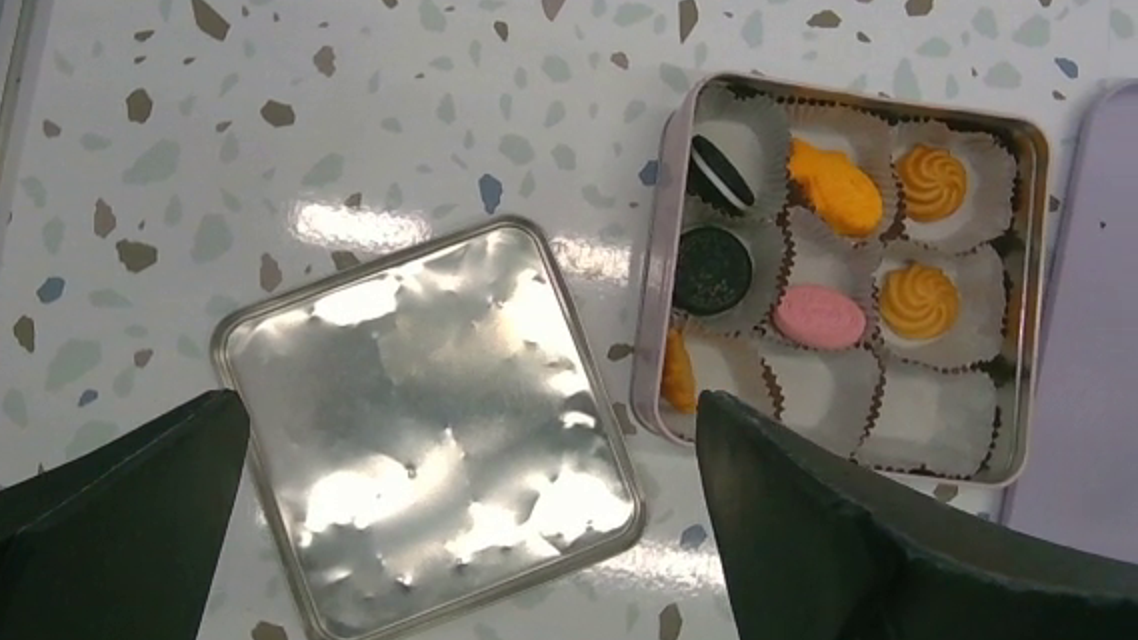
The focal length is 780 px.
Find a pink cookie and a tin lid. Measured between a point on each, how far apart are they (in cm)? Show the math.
Pink cookie: at (821, 319), depth ≈ 38.8 cm
Tin lid: at (443, 461), depth ≈ 40.7 cm
Gap in the image plane ≈ 20.4 cm
Depth gap = 40.7 − 38.8 = 1.9 cm
Distance = √(gap in the image plane² + depth gap²) = √(20.4² + 1.9²) = 20.5 cm
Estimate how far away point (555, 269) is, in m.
0.415
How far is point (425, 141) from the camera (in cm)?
42.4
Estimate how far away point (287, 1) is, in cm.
42.9
